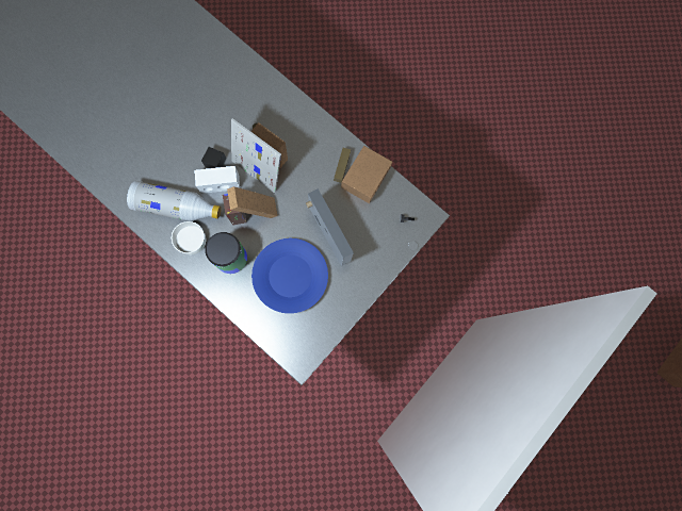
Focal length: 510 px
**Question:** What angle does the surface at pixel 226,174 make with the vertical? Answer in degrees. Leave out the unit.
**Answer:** 90

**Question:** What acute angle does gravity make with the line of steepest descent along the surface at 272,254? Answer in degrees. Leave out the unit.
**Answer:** 70

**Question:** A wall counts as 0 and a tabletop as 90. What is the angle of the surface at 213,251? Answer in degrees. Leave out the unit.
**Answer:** 89

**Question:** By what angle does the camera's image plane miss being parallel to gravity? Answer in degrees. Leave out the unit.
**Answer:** 79

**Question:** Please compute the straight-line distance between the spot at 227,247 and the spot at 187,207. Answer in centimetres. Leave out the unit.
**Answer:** 14.8

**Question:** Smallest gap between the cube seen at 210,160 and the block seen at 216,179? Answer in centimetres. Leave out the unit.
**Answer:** 0.9

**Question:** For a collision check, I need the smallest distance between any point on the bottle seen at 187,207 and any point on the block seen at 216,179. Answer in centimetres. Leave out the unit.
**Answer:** 1.0

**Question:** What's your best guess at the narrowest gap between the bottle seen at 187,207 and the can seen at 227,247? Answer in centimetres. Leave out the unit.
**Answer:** 5.2

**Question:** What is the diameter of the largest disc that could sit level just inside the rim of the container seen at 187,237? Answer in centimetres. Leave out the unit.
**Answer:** 7.0

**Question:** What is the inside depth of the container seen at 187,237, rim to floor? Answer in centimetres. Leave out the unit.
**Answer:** 2.8

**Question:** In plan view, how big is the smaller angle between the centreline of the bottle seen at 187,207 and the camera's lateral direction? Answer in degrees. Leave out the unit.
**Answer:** 11

